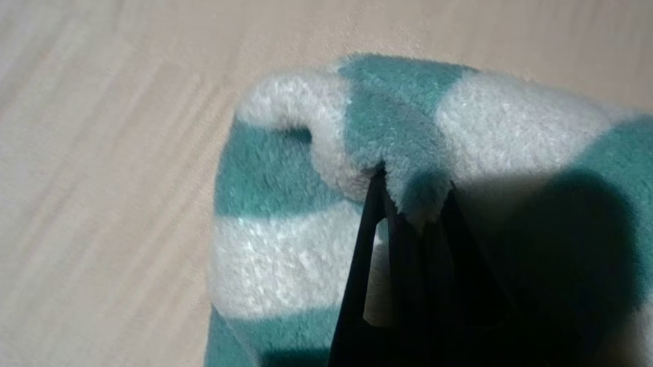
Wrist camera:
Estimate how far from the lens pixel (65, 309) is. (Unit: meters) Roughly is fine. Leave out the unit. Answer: 0.20
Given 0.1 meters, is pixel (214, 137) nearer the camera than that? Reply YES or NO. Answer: NO
